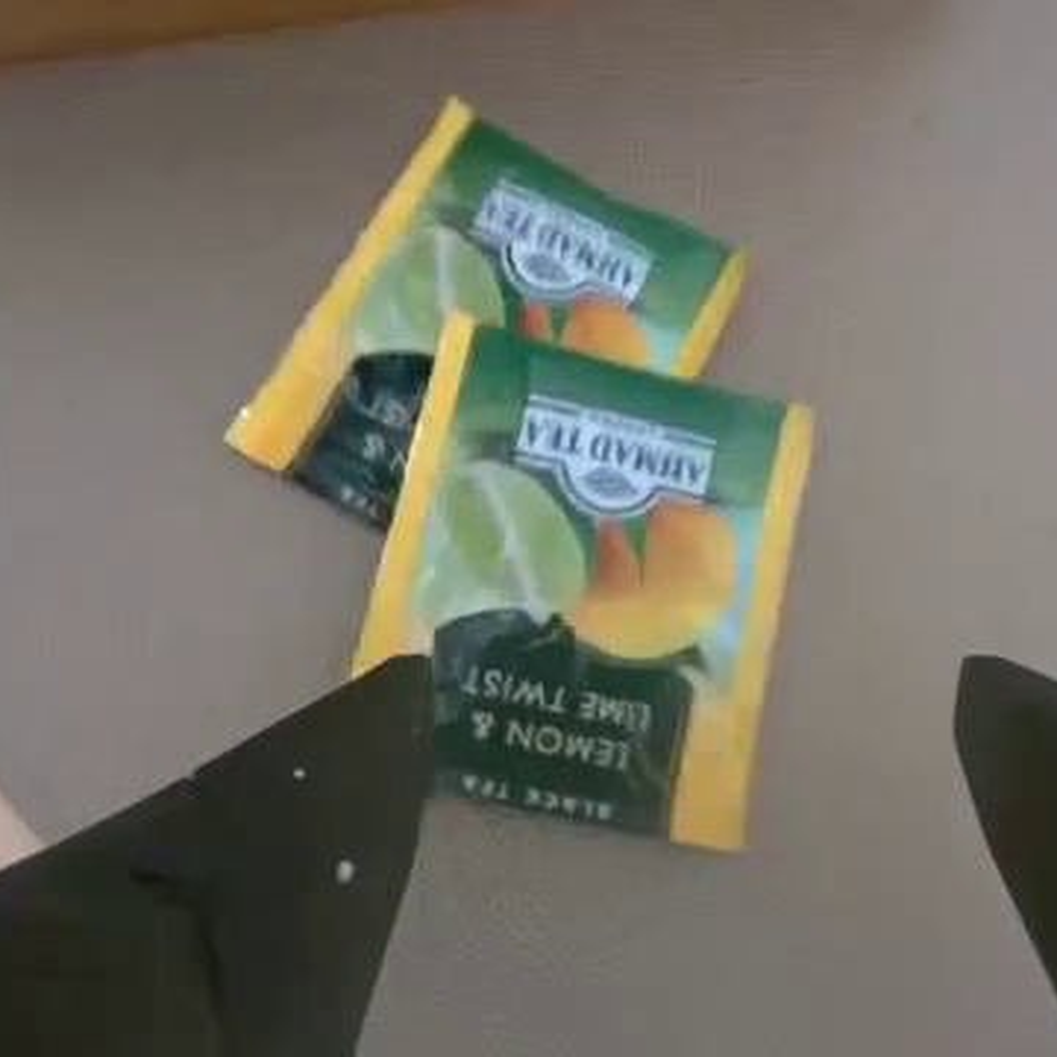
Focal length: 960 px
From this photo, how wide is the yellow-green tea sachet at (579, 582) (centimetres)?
Roughly 6.7 centimetres.

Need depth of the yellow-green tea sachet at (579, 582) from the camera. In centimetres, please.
About 15.7 centimetres from the camera.

